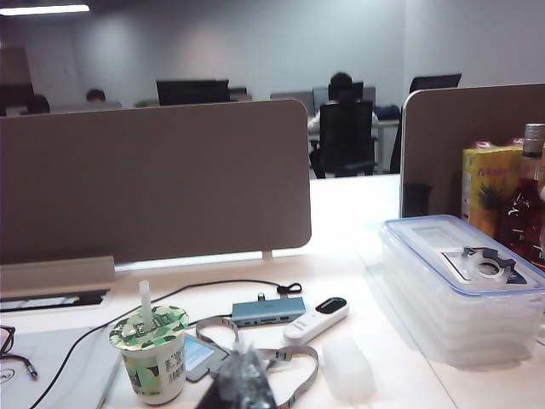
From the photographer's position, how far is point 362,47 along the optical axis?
456.7 centimetres

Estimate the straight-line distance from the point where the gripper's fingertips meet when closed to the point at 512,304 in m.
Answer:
0.48

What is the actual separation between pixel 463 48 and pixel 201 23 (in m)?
2.85

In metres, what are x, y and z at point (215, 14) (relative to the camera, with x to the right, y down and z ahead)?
(-0.710, -2.182, 4.489)

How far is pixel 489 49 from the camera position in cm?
340.7

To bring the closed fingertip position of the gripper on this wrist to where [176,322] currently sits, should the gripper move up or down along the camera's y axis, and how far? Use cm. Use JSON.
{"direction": "down", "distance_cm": 11.0}

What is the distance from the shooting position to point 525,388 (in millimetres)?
469

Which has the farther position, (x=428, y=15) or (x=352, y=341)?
(x=428, y=15)

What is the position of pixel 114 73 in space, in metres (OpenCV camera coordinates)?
(-1.961, -1.560, 4.686)

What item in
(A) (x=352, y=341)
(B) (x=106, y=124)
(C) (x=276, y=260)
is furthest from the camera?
(C) (x=276, y=260)

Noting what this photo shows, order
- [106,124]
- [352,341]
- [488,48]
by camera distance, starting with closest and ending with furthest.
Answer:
[352,341]
[106,124]
[488,48]

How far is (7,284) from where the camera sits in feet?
2.62

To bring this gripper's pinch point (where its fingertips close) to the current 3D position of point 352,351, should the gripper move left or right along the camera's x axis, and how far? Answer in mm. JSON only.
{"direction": "right", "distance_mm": 107}

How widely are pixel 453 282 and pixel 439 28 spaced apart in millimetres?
4265

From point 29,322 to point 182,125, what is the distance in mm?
447

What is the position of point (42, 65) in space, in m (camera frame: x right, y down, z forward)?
(-2.843, -1.669, 4.694)

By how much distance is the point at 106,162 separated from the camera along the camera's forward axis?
2.561ft

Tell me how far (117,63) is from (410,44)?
3471mm

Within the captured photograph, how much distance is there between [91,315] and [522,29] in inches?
142.75

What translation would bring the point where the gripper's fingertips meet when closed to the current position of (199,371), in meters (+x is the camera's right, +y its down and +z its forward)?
(-0.096, 0.189, 0.427)

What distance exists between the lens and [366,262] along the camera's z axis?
0.83 metres

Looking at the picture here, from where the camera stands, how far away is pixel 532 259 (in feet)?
2.15

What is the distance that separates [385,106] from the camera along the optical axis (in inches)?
169.27

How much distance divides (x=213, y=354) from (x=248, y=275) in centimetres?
25.6

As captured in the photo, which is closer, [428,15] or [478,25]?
[478,25]

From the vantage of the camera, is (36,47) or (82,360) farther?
(36,47)

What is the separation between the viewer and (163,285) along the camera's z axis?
0.78 metres
